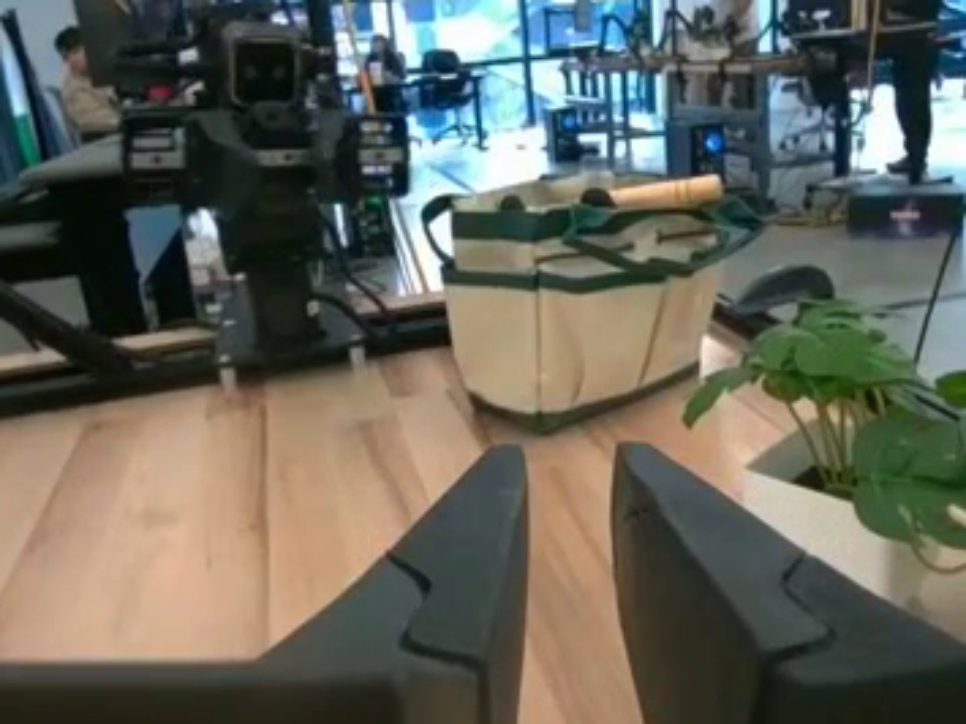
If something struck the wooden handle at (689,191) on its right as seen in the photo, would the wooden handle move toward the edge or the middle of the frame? the middle
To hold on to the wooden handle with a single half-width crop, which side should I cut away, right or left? left
